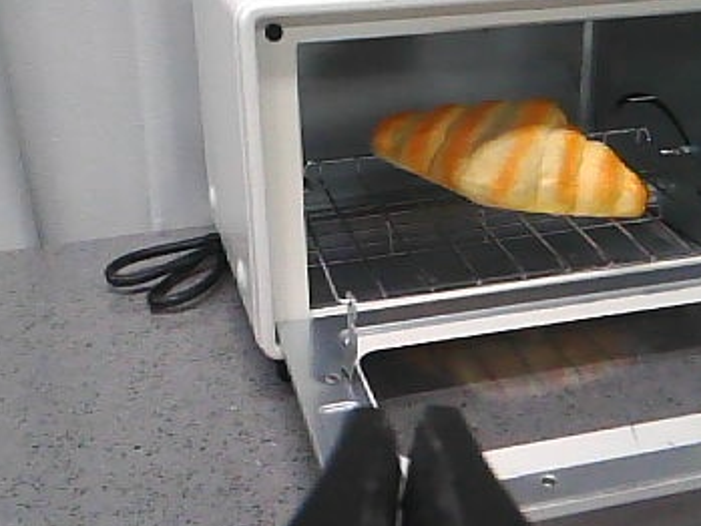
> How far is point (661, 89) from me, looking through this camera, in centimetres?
Roughly 62.5 centimetres.
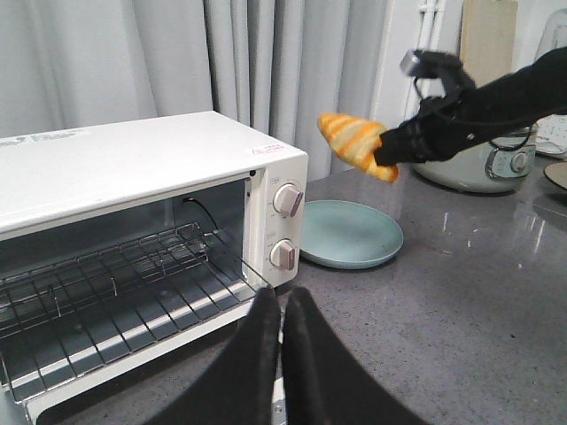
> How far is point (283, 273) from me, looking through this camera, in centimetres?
Roughly 54.5 centimetres.
